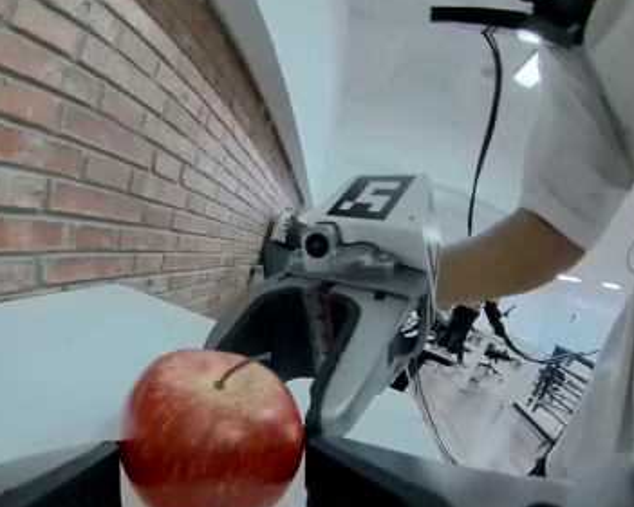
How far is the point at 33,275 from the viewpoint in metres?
0.253

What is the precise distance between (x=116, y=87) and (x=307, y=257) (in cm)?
45.3

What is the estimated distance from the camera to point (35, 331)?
0.622 feet

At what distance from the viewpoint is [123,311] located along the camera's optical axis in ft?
1.118

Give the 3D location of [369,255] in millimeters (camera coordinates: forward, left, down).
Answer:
(187, -34, 1)

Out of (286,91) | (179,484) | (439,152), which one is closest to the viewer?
(179,484)

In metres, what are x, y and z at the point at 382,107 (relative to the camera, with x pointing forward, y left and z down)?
(3.111, -0.777, -1.611)

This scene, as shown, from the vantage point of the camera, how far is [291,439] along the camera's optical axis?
0.245ft

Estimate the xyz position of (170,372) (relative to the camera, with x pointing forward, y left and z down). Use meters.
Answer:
(0.071, 0.045, 0.037)

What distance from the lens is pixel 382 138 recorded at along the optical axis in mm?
3180

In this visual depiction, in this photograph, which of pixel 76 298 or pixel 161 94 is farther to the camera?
pixel 161 94

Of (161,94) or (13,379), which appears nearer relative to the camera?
(13,379)

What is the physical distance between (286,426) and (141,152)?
57.0 centimetres

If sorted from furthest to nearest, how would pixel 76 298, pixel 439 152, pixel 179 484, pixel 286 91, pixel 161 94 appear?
pixel 439 152 → pixel 286 91 → pixel 161 94 → pixel 76 298 → pixel 179 484

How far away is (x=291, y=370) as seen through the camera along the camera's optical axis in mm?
209

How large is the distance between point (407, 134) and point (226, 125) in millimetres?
2823

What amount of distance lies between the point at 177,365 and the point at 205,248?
0.858 metres

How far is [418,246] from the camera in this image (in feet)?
0.576

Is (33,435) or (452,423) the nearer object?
(33,435)

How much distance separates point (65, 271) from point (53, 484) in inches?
17.67

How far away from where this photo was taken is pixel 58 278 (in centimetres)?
30.1

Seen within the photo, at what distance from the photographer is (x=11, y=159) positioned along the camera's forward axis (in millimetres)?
202

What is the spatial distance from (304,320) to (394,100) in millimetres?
3484
